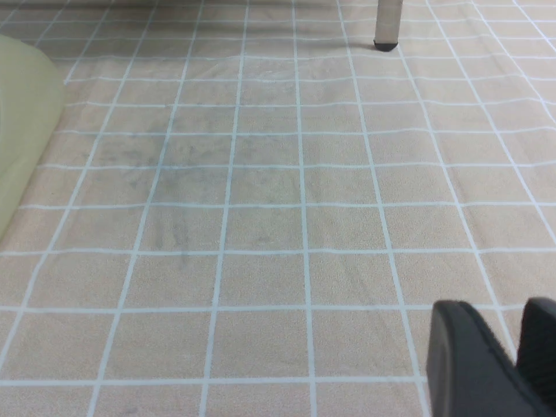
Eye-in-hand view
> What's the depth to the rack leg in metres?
0.514
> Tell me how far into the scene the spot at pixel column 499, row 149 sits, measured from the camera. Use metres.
0.400
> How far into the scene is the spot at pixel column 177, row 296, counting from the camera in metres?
0.305
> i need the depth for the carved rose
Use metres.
carved rose not found
